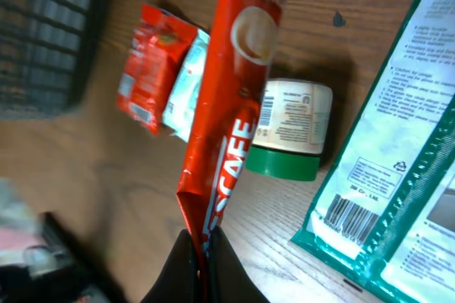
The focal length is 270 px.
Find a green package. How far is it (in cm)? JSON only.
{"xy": [384, 230], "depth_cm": 22.2}
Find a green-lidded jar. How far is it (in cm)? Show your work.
Pixel: (286, 148)
Endpoints: (279, 177), (300, 81)
Size in the image = sqrt((300 - 279)**2 + (177 - 81)**2) = 98 px
Real size ~ 8.0 cm
Distance from the camera = focal length * real size / size in the image = 270 * 8.0 / 98 = 22.0 cm
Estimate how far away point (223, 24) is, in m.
0.068
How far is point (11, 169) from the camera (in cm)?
79.6
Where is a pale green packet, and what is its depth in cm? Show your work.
Pixel: (178, 114)
Endpoints: (174, 130), (199, 29)
Size in the image = sqrt((199 - 174)**2 + (130 - 29)**2) = 104 px
Real size ~ 13.2 cm
Distance from the camera = focal length * real size / size in the image = 270 * 13.2 / 104 = 34.3 cm
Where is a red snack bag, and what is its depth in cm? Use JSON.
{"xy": [165, 34], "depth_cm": 36.5}
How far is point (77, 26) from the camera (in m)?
0.473
